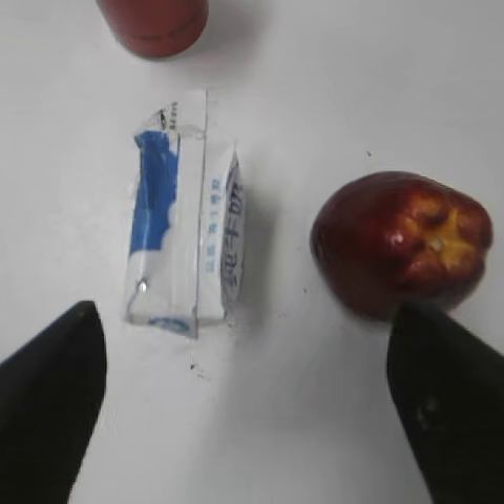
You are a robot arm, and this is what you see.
(1) I'm teleoperating. How do I nudge the gripper in its own frame to get to the milk at column 185, row 240?
Solution: left: 0.018 m; up: 0.008 m; forward: 0.038 m
